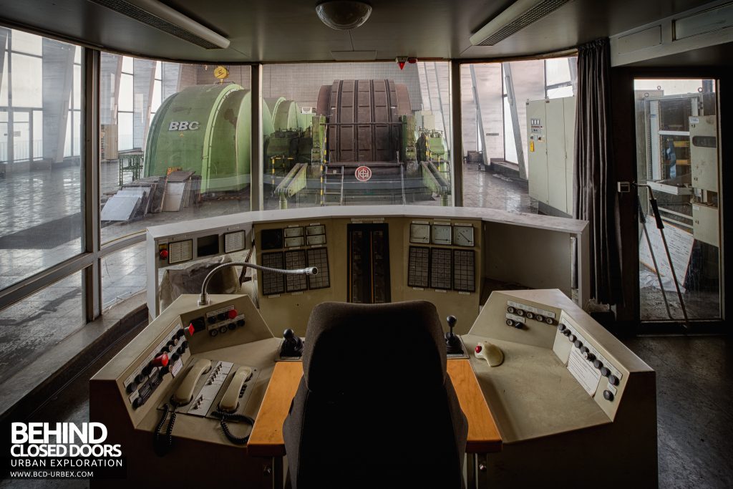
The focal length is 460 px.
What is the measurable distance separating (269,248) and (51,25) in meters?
2.13

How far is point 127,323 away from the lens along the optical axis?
4078 mm

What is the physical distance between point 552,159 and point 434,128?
4.18 ft

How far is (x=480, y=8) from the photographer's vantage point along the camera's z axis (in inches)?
118

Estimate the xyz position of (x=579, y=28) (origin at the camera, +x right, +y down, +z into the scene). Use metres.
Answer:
(1.64, -1.66, 3.51)

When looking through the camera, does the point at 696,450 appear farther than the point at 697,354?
No

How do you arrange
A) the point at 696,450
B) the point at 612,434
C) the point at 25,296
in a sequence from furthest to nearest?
the point at 25,296, the point at 696,450, the point at 612,434

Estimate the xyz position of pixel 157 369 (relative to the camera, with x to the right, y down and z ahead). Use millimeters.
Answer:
(-823, 490, 1791)

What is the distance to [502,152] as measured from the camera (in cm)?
525

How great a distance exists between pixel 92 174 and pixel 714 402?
4.92 m

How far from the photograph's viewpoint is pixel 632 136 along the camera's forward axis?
12.9ft

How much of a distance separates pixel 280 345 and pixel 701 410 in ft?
8.65

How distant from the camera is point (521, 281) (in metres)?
3.11

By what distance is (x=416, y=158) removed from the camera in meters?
5.53

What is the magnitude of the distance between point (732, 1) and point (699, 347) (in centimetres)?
257

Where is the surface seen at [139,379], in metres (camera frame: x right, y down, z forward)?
(-0.83, 0.49, 1.66)

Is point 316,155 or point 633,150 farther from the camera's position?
point 316,155

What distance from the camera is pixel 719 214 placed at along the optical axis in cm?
396

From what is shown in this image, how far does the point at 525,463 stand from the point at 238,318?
1451 millimetres

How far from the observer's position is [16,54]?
3.00m

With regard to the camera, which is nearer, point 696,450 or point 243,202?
point 696,450

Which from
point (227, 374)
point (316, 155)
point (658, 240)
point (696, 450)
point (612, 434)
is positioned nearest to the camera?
point (612, 434)

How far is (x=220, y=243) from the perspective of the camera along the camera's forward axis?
287cm
